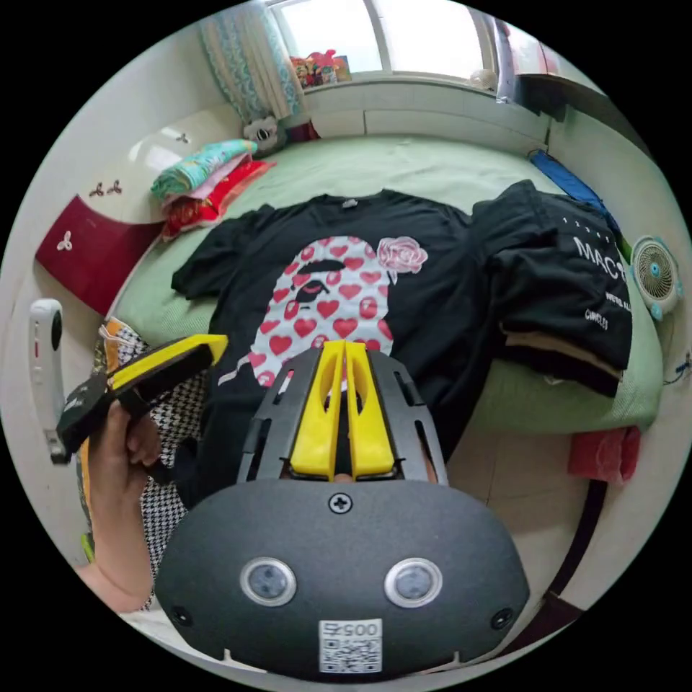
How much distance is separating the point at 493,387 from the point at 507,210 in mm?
325

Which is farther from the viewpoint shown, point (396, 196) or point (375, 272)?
point (396, 196)

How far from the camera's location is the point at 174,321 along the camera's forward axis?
427 millimetres

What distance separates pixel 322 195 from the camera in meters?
0.487

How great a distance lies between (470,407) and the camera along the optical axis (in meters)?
0.262

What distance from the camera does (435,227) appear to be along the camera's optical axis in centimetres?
37.9

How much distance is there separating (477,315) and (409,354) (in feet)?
0.416

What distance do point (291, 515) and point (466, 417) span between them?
302 millimetres

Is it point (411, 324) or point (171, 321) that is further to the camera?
point (171, 321)

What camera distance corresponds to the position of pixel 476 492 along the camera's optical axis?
546 mm

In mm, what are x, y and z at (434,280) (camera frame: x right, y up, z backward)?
(150, 121, -324)

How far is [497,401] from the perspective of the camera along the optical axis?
0.252m

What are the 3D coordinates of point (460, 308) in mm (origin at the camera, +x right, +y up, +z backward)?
(176, 66, -287)

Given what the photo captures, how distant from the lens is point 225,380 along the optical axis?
32.4 centimetres

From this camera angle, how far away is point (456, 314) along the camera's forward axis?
0.286 m

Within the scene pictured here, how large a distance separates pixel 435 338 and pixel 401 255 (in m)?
0.194

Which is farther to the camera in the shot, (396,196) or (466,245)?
(396,196)

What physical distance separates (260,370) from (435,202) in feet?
1.886

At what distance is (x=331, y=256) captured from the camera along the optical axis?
0.399 meters

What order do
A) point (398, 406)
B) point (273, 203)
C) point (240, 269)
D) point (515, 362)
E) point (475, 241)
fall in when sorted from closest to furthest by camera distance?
point (398, 406) < point (515, 362) < point (475, 241) < point (240, 269) < point (273, 203)

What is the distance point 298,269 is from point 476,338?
0.361 metres

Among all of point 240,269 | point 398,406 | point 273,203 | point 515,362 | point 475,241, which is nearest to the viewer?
point 398,406

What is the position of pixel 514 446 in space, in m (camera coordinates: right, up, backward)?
(0.655, -0.381, -0.581)
